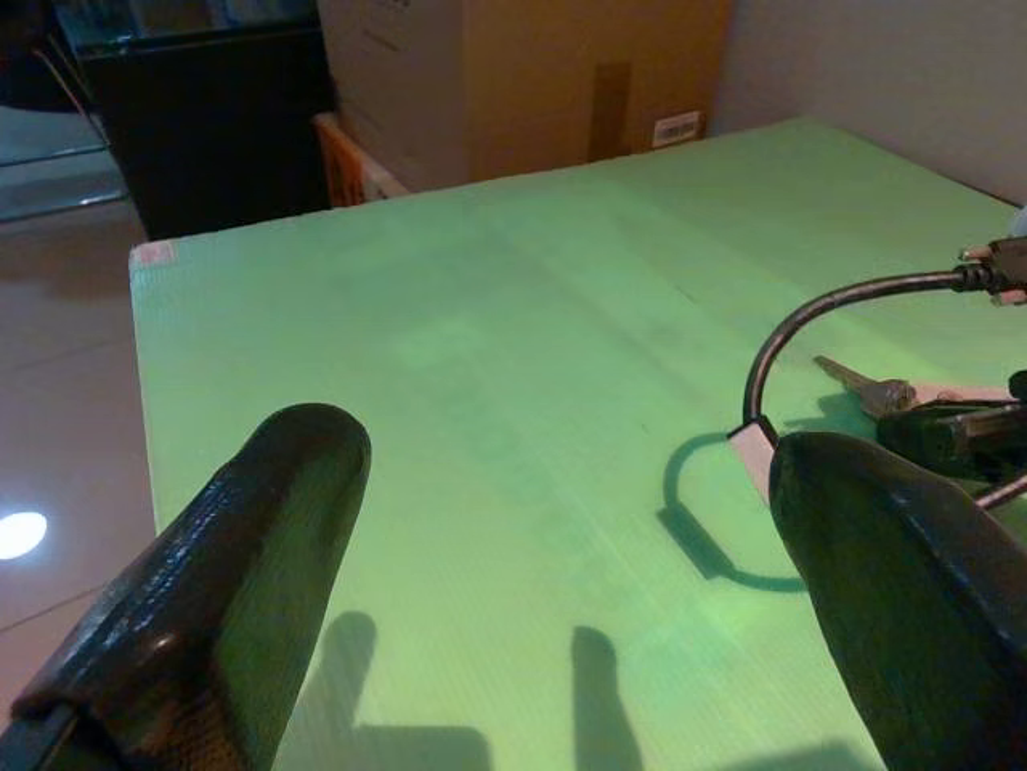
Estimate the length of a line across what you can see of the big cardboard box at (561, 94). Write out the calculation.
Physical size ≈ 42.6 cm
Endpoints: (337, 94), (713, 94)
Apparent size = 713 - 337 = 376 px
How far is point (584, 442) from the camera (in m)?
0.281
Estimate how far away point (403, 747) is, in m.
0.182
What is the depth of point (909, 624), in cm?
6.8
